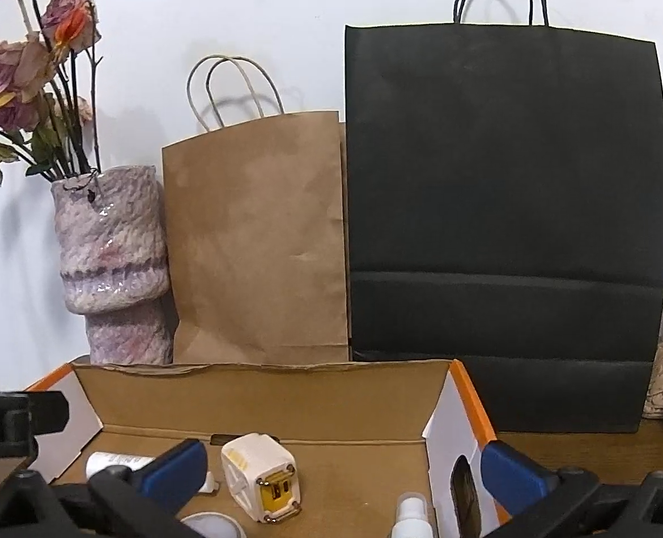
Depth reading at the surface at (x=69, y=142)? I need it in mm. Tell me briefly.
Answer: Depth: 389 mm.
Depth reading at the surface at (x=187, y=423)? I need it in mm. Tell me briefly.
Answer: Depth: 316 mm.
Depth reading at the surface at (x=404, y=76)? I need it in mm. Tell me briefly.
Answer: Depth: 290 mm.
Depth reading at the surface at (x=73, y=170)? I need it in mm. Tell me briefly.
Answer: Depth: 392 mm.
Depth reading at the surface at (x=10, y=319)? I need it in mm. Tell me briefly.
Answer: Depth: 634 mm.
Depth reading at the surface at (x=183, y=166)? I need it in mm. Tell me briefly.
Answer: Depth: 423 mm.
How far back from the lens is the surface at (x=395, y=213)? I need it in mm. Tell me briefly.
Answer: 307 mm from the camera.
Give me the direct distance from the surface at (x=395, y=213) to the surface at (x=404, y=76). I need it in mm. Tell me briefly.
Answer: Estimated: 107 mm.
